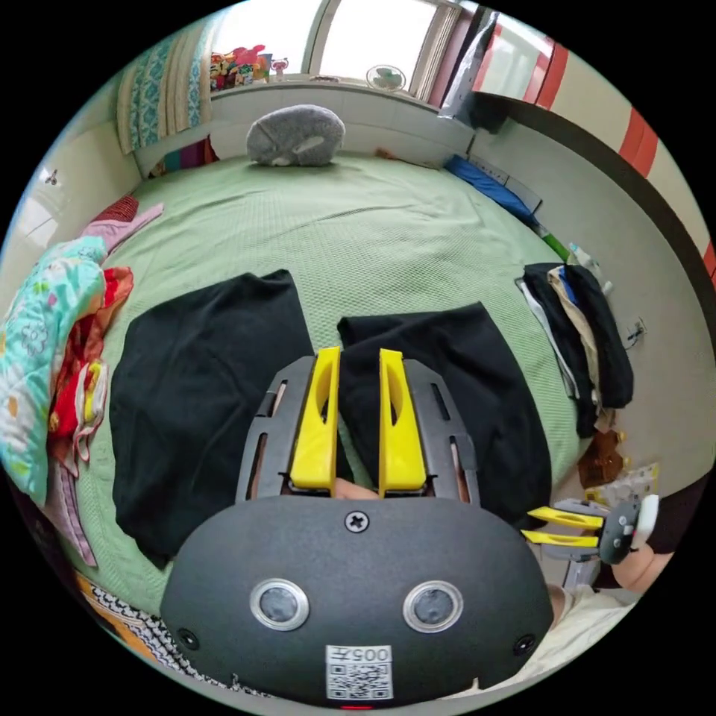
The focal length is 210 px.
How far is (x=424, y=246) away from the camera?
1.323 ft

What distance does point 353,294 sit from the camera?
0.993ft

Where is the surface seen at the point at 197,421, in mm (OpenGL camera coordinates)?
(-170, -59, -172)

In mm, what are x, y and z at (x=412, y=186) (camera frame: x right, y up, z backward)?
(208, 717, -655)

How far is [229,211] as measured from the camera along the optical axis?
15.26 inches

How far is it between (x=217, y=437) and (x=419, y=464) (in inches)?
7.91

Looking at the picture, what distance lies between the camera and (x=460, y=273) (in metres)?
0.39

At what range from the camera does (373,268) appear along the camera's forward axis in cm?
33.8

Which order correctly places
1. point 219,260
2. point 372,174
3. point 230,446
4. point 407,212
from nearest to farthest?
point 230,446 → point 219,260 → point 407,212 → point 372,174

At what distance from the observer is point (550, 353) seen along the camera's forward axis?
13.36 inches

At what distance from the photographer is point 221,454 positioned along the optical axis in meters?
0.17

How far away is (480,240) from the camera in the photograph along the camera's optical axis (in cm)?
48.9

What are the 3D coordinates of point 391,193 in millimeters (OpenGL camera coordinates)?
(100, 570, -565)

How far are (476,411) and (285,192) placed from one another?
705 mm

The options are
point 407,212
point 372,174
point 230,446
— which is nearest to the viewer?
point 230,446

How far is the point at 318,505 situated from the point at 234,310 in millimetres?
266

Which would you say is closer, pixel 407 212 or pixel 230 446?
pixel 230 446

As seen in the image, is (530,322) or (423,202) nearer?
(530,322)

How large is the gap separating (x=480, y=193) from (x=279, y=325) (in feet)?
4.48

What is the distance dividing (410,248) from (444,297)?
0.13m

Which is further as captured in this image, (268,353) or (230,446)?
(268,353)

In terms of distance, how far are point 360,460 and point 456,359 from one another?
0.560 feet

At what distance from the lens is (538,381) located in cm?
30.6
